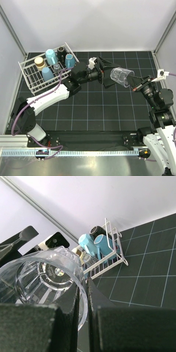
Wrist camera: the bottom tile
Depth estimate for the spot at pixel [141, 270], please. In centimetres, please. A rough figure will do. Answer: 55
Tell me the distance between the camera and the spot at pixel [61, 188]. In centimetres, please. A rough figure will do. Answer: 74
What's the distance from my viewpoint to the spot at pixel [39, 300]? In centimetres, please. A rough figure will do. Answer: 16
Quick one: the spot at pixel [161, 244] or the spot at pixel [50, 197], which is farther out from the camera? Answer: spot at pixel [50, 197]
